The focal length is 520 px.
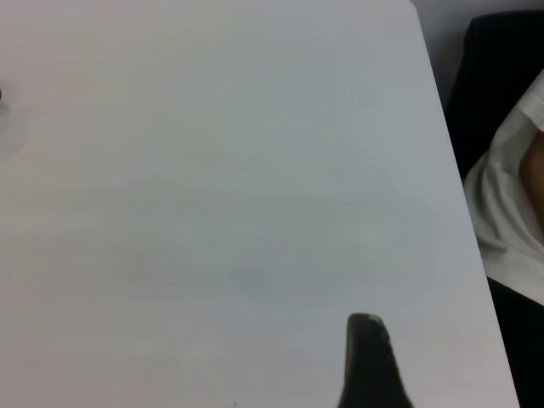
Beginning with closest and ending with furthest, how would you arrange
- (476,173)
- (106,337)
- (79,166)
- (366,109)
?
(106,337), (79,166), (366,109), (476,173)

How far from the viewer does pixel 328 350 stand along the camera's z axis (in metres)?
0.471

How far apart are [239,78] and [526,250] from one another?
46.4 centimetres

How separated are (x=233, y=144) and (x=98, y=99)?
16.5 cm

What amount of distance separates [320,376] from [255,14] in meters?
0.473

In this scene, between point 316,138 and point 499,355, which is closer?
point 499,355

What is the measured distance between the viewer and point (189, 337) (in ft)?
1.531

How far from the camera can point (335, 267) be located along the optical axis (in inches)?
20.24

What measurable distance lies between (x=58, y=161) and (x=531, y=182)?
0.604 m

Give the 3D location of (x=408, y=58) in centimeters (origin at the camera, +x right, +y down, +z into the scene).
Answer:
(18.3, -19.5, 67.5)

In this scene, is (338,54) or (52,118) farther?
(338,54)

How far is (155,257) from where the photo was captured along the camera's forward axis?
0.503 m

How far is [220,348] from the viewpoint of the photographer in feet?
1.523

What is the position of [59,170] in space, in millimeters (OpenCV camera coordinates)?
(-217, -40, 544)

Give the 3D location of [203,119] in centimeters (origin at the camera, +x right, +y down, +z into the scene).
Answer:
(-7.3, -10.3, 59.5)

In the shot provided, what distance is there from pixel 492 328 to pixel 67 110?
0.500 metres

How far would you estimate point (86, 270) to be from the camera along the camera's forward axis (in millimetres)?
490

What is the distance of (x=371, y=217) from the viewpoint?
54.7 centimetres

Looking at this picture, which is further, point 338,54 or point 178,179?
point 338,54

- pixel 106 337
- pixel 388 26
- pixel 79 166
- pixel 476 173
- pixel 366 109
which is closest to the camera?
pixel 106 337

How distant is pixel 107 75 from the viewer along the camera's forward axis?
0.616 meters

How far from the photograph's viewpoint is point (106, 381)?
44.2 cm

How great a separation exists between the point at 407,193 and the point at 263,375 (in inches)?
9.94
